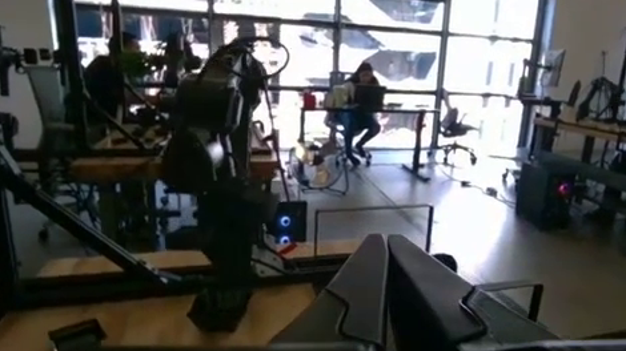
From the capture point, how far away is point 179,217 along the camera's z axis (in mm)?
2880

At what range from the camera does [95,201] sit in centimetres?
187.2

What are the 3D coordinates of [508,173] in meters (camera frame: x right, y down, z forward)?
(2.101, -0.024, 4.483)

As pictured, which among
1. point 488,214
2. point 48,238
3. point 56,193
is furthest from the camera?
point 488,214

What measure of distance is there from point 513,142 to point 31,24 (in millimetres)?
4860

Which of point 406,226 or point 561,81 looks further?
point 561,81

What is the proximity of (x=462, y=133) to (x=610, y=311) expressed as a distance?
2961mm

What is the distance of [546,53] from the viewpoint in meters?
4.240

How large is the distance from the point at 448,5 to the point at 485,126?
4.741ft

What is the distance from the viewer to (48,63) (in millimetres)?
2816

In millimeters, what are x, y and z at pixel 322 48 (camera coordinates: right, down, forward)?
(119, -1353, 4652)

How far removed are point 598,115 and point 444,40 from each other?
1965 mm

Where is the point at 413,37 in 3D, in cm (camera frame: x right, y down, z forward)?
(111.9, -152.4, 473.2)

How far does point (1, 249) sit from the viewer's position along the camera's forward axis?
0.699m

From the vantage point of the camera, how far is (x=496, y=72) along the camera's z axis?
16.018 feet

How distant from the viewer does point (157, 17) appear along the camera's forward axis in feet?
14.470

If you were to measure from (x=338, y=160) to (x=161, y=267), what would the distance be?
3.904 m

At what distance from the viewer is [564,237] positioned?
10.740 feet

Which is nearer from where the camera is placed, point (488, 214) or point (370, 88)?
point (488, 214)

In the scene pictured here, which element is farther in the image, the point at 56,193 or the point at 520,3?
the point at 520,3

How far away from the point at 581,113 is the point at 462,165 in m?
1.699

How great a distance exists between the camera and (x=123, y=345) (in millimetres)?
647

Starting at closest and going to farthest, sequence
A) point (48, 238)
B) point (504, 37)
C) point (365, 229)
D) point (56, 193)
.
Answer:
point (56, 193) → point (48, 238) → point (365, 229) → point (504, 37)
